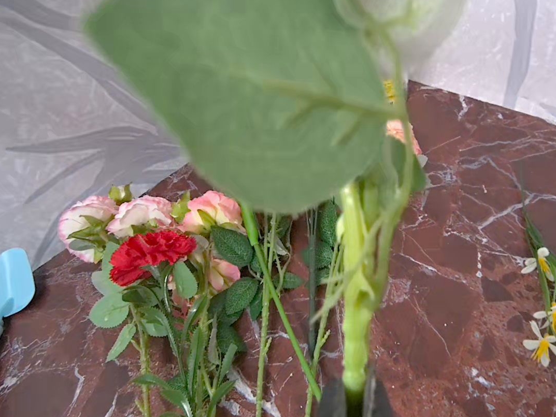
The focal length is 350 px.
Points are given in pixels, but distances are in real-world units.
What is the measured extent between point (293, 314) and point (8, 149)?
42.2cm

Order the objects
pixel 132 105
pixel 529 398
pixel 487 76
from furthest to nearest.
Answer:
1. pixel 132 105
2. pixel 487 76
3. pixel 529 398

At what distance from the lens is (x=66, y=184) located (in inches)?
22.64

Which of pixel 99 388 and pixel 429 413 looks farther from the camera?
pixel 99 388

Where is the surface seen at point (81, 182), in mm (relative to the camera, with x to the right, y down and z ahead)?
(-278, -37, 585)

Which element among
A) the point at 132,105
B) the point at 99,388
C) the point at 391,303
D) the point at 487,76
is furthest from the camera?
the point at 132,105

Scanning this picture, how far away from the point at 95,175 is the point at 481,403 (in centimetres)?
57.6

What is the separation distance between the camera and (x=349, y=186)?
0.080 meters

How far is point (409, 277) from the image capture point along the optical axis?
0.342m

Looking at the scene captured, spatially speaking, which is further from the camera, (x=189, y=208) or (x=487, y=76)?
(x=487, y=76)

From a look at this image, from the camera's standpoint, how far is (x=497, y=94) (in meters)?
0.475

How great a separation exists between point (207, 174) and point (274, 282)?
324 mm

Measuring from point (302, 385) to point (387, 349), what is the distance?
0.264 feet

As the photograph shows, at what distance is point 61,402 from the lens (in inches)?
15.24

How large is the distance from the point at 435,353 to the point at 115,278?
0.296 meters

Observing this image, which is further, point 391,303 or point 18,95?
point 18,95

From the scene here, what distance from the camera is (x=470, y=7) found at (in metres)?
0.440

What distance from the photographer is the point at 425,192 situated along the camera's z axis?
1.320 feet

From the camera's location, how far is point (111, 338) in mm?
416

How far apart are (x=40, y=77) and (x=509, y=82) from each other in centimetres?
63.5

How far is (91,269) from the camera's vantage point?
0.494 m

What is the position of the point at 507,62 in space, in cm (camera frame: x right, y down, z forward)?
(33.0, -19.7, 44.0)

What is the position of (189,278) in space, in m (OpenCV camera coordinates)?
(-0.075, 0.059, 0.346)
